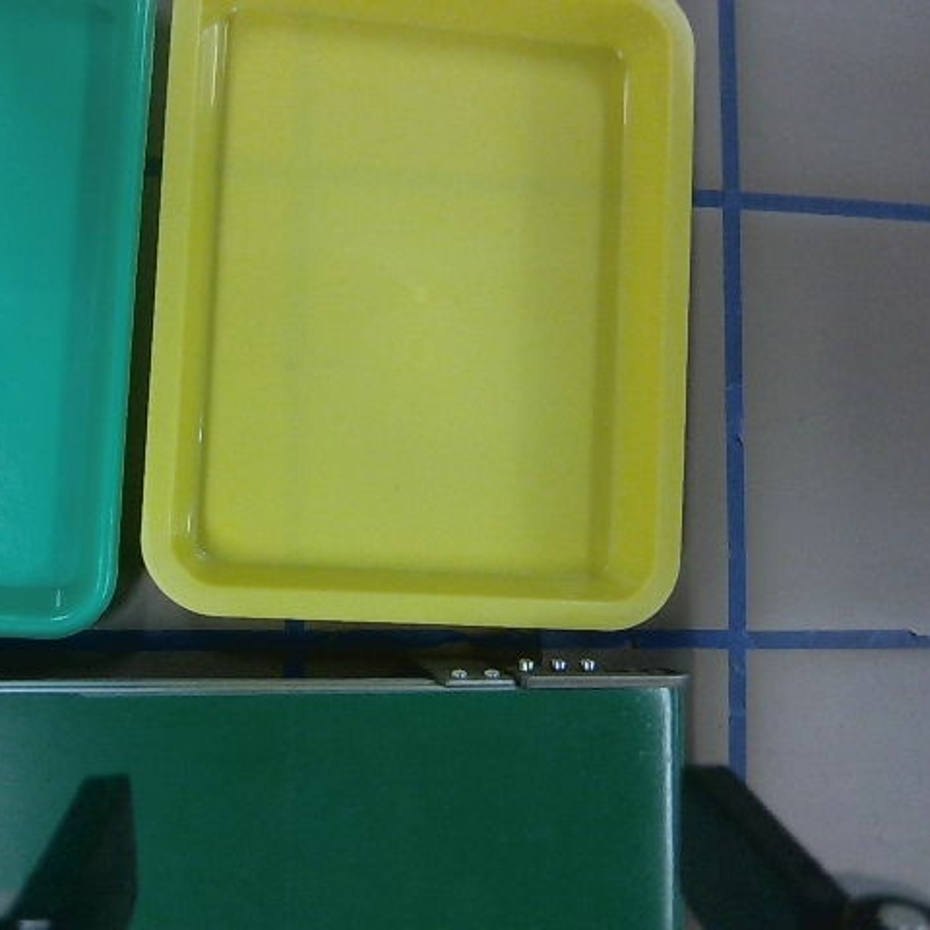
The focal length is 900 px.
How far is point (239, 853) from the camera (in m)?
0.38
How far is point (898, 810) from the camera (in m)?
0.49
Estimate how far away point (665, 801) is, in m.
0.40
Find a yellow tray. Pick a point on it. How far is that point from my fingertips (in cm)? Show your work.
Where the fingertips would meet: pixel (399, 789), depth ≈ 16.0 cm
Yellow tray: pixel (417, 405), depth ≈ 46.3 cm
Forward = object depth − fingertip depth = 46.3 − 16.0 = 30.3 cm
Right of the fingertips ≈ 3.1 cm
Down from the fingertips ≈ -8.8 cm
Distance = √(forward² + right² + down²) = √(30.3² + 3.1² + (-8.8)²) = 31.7 cm
